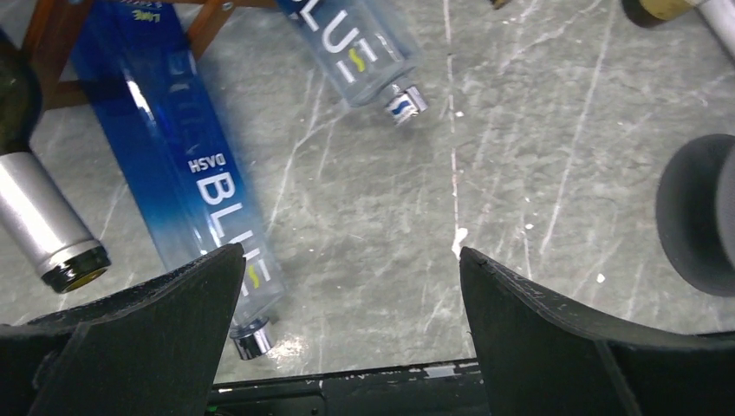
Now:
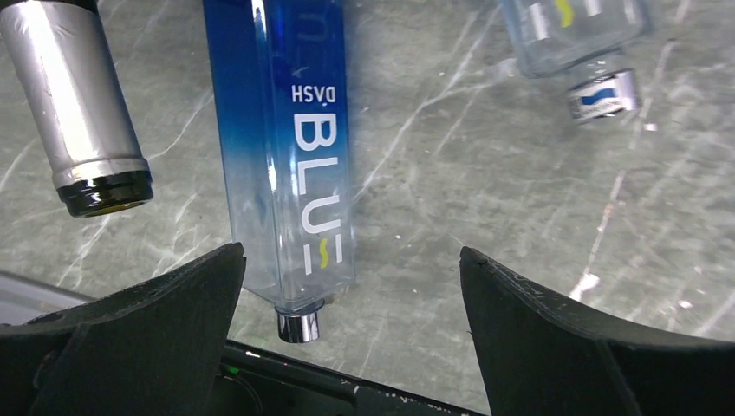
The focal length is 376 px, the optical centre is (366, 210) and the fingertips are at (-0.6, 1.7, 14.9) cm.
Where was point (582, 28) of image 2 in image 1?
[371, 69]
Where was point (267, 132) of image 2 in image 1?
[180, 201]
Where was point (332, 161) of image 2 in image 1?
[237, 206]
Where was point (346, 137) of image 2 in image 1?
[242, 186]
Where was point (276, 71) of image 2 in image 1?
[173, 154]
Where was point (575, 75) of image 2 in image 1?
[385, 97]
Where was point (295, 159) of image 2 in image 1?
[208, 214]
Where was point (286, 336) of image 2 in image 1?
[246, 355]
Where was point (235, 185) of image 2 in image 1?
[167, 253]
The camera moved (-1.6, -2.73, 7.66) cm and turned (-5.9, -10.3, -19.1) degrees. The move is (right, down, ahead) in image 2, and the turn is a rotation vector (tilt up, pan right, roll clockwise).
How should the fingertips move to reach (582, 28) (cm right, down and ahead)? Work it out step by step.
In image 1: (371, 69)
Lens distortion: small
Corrected for the turn = (371, 69) rotated by (5.9, 10.3, 19.1) degrees = (497, 40)
Parallax in x = 497 - 582 = -85 px
Pixels from centre = 497 - 366 = 131 px
Depth = (focal length * move right - pixels from centre * move ahead) / parallax = (376 * (-1.6) - 131 * 7.66) / (-85) = (-601.6 - 1003.46) / (-85) = -1605.06 / (-85) = 18.9 cm
Right of the camera ≈ 11.0 cm
Down from the camera ≈ -9.3 cm
From the fingertips = (right, down, depth) - fingertips = (11.0, -9.3, 18.9) - (-0.6, 1.7, 14.9) = (11.6, -11.0, 4.0) cm
Between the fingers? no
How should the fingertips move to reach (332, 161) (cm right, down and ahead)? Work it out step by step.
In image 1: (237, 206)
Lens distortion: small
Corrected for the turn = (237, 206) rotated by (5.9, 10.3, 19.1) degrees = (321, 139)
Parallax in y = 139 - 161 = -22 px
Pixels from centre = 139 - 210 = -71 px
Depth = (focal length * move down - pixels from centre * move ahead) / parallax = (376 * (-2.73) - (-71) * 7.66) / (-22) = (-1026.48 - (-543.86)) / (-22) = -482.62 / (-22) = 21.9 cm
Right of the camera = (x - centre x) * depth / focal length = (332 - 366) * 21.9 / 376 = -2.0 cm
Down from the camera = (y - centre y) * depth / focal length = (161 - 210) * 21.9 / 376 = -2.9 cm
From the fingertips = (right, down, depth) - fingertips = (-2.0, -2.9, 21.9) - (-0.6, 1.7, 14.9) = (-1.4, -4.6, 7.0) cm
Between the fingers? no
